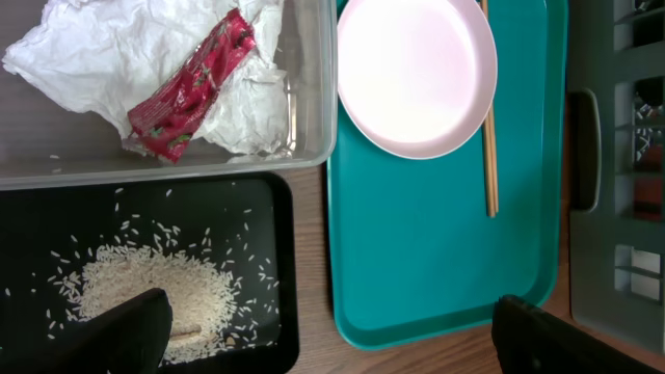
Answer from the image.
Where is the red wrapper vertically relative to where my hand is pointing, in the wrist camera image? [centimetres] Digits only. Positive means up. +1.2
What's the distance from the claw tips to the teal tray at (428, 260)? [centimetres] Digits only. 31.5
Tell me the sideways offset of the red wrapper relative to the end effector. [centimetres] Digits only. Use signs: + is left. +11.8
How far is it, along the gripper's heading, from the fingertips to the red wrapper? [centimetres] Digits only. 16.6
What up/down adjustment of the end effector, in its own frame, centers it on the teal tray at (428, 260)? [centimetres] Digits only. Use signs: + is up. -17.2
